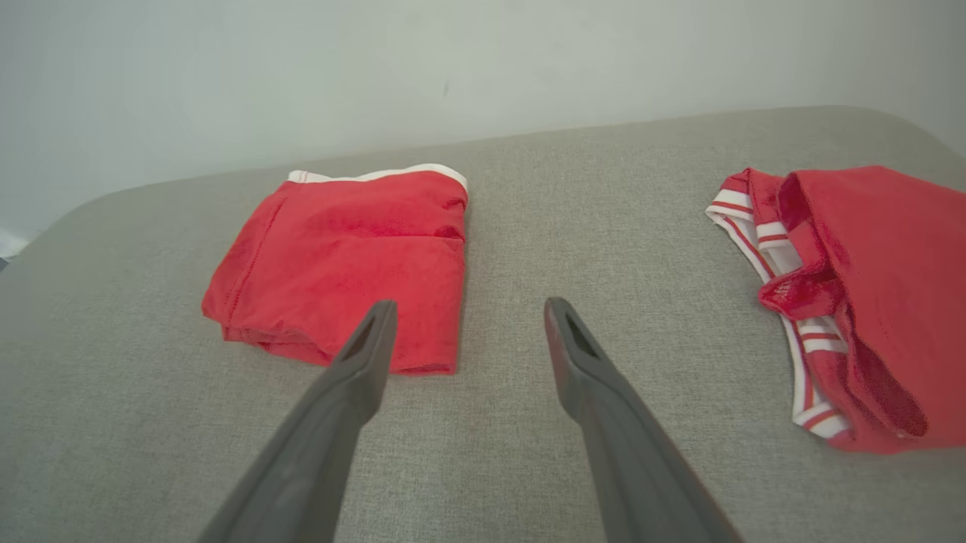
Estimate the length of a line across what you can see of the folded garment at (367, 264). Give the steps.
Actual size: about 16.1 cm
Edge pixels: (228, 252), (464, 273)
Size in the image = sqrt((464 - 228)^2 + (273 - 252)^2) = 237 px
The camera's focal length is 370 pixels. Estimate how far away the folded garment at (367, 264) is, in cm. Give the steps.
Distance from the camera = focal length * actual size / size in the image = 370 * 16.1 / 237 = 25.1 cm
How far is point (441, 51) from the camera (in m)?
0.467
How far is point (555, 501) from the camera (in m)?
0.177
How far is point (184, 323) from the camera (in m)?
0.280
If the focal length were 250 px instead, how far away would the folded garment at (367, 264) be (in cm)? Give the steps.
Distance from the camera = focal length * actual size / size in the image = 250 * 16.1 / 237 = 17.0 cm
